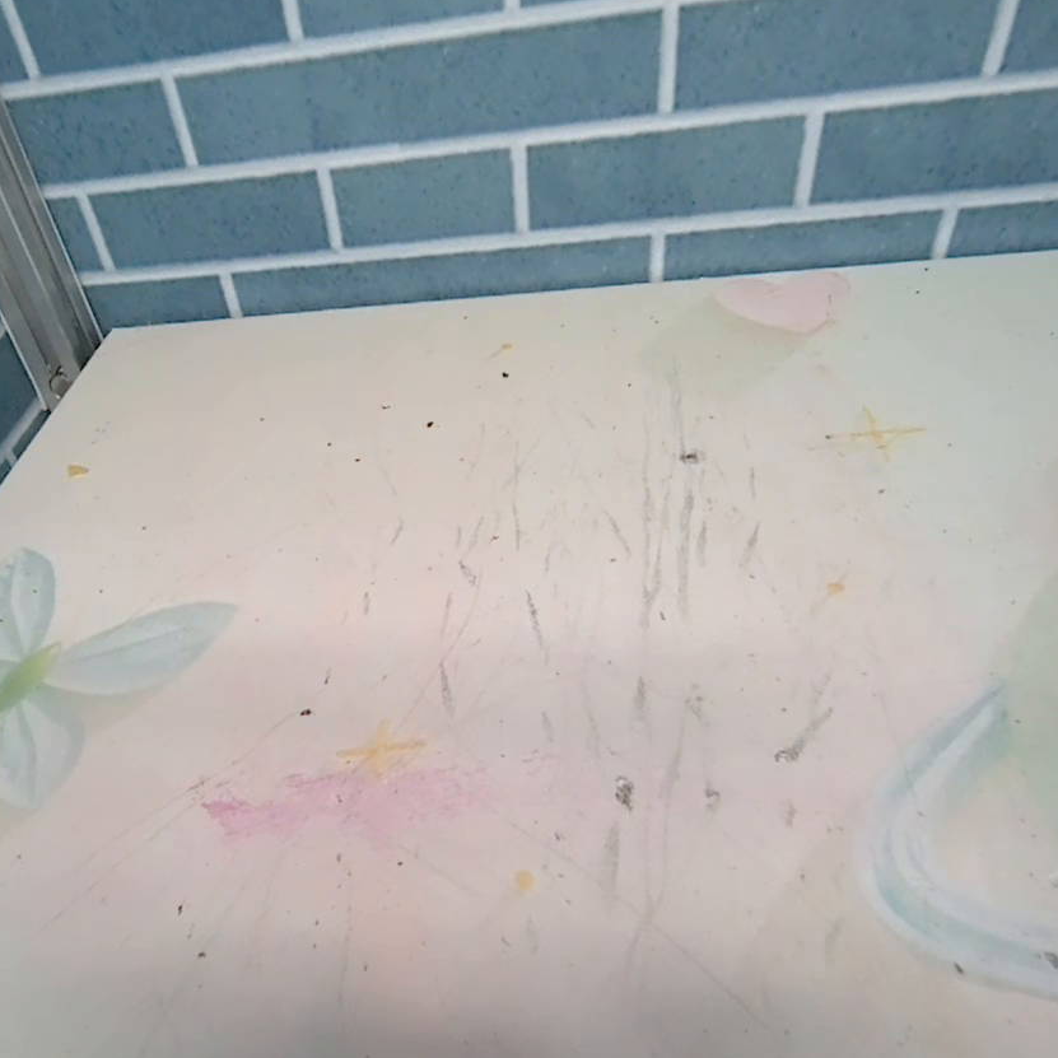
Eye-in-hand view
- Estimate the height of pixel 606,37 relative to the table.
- 8.5cm
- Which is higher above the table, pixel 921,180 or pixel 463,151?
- pixel 463,151
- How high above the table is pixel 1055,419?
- 0.0cm
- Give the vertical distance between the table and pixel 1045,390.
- 0.0cm
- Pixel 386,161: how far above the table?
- 5.0cm
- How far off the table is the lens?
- 18.3cm
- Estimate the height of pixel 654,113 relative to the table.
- 5.8cm
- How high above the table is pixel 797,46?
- 7.5cm
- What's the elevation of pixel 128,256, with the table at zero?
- 2.1cm
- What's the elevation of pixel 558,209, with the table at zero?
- 2.5cm
